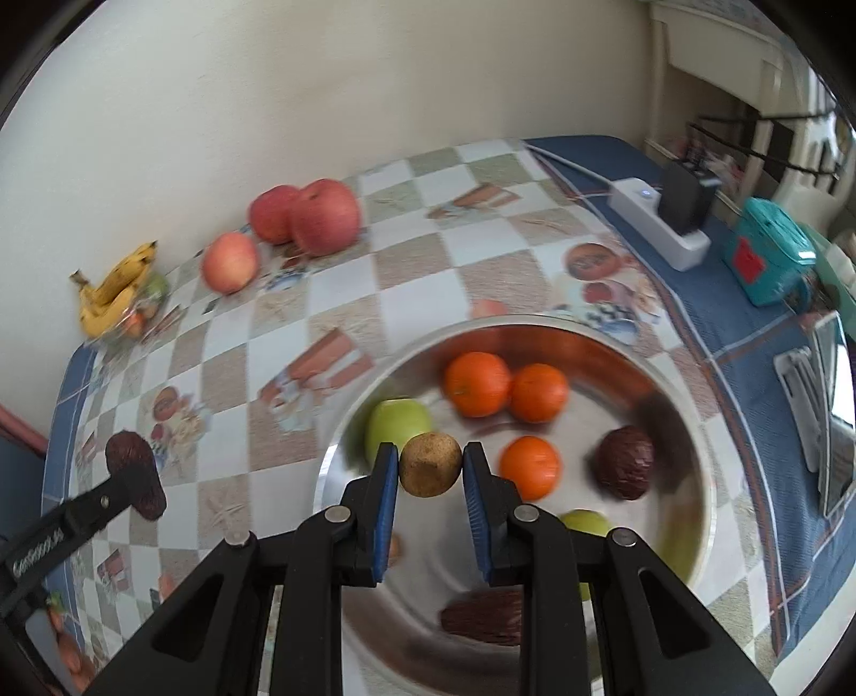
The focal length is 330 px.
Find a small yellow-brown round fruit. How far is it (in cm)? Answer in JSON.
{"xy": [429, 464], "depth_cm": 11.4}
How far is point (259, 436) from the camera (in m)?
0.233
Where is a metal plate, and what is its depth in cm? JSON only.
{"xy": [390, 624], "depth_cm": 14.4}
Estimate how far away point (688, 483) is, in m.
0.135
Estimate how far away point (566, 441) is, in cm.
18.8
